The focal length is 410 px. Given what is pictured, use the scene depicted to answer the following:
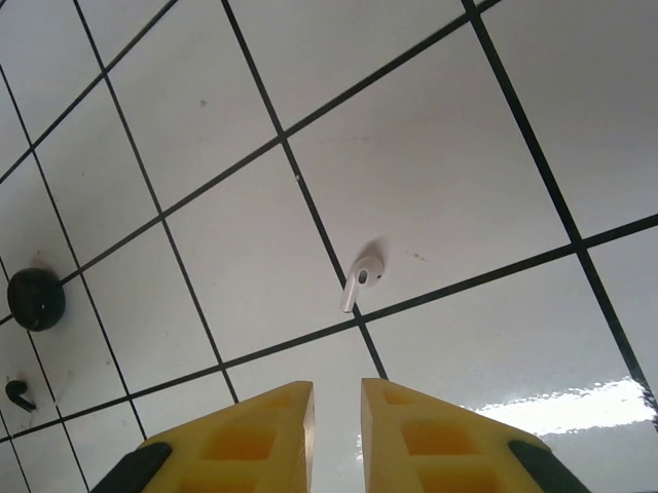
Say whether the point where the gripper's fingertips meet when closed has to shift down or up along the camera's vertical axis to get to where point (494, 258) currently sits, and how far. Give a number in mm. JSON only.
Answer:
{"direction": "up", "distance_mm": 31}

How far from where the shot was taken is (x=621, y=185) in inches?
5.73

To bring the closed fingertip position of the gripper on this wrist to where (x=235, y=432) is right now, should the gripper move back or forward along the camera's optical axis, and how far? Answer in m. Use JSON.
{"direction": "back", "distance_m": 0.024}

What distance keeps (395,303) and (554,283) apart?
0.067 m

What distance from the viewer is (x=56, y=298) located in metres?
0.305

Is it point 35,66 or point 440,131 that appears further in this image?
point 35,66

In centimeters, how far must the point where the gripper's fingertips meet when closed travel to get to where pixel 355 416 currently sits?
12.8

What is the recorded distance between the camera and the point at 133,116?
250mm

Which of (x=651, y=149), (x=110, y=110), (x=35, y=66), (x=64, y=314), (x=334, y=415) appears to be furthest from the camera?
(x=64, y=314)

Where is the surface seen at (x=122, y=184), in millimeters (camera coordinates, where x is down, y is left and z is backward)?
(-43, 134, -263)

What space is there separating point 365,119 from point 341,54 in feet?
0.105

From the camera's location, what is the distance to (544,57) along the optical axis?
0.150m

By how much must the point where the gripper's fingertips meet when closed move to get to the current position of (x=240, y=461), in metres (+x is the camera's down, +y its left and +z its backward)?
(-0.004, 0.015, 0.035)

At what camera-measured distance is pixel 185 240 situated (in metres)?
0.246

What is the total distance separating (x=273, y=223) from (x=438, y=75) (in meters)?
0.106

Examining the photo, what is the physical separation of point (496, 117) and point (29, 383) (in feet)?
1.379

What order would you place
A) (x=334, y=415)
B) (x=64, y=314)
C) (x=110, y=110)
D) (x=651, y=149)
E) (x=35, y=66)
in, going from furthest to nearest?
(x=64, y=314) → (x=35, y=66) → (x=110, y=110) → (x=334, y=415) → (x=651, y=149)

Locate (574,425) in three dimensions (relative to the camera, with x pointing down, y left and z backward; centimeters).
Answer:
(7.1, -10.0, -16.4)

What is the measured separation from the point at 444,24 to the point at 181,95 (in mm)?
147

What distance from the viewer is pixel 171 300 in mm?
259

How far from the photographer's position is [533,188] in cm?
15.8

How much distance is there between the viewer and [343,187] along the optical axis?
0.194 metres

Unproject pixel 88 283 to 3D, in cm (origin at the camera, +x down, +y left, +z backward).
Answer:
(2.4, 17.6, -29.6)

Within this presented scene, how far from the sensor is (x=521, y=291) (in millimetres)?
166

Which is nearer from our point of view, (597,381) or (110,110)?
(597,381)

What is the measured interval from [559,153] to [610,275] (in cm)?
5.0

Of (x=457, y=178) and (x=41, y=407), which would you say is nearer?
(x=457, y=178)
